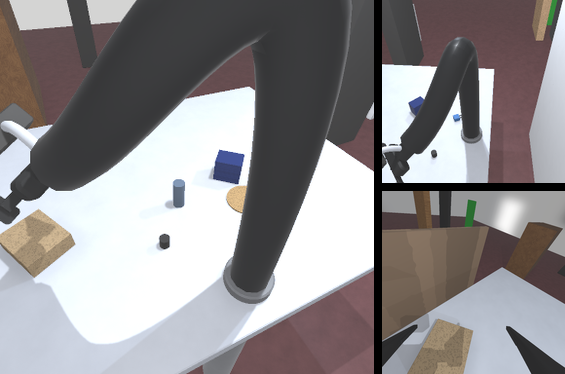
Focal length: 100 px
Prompt: Measure the straight-line distance from the point at (492, 350) to the box at (443, 352).
A: 194 mm
B: 122 mm
Response: B

Prompt: Figure out the depth difference between the point at (559, 305) and the closer point at (492, 350)
A: 555 mm
B: 316 mm
C: 180 mm
Response: C

Prompt: How much is the distance from the point at (461, 350) to the point at (470, 253)?
A: 977 mm
B: 2065 mm
C: 4362 mm
D: 462 mm
Response: D

Prompt: Is the box at (443, 352) less than 150 mm out from the lens?
A: No
B: Yes
Response: A

Prompt: The point at (470, 253): less than 1100 mm from camera?
A: Yes
B: No
Response: A

Prompt: Depth estimate for the point at (461, 350), please.
A: 195 mm
B: 290 mm
Response: A

Prompt: The point at (397, 244) — depth?
A: 407 mm
B: 272 mm
C: 182 mm
Response: B

Prompt: Work out how far the point at (545, 269) is from the camera's viewpoint.
A: 3427 mm
B: 2184 mm
C: 1392 mm
Response: B

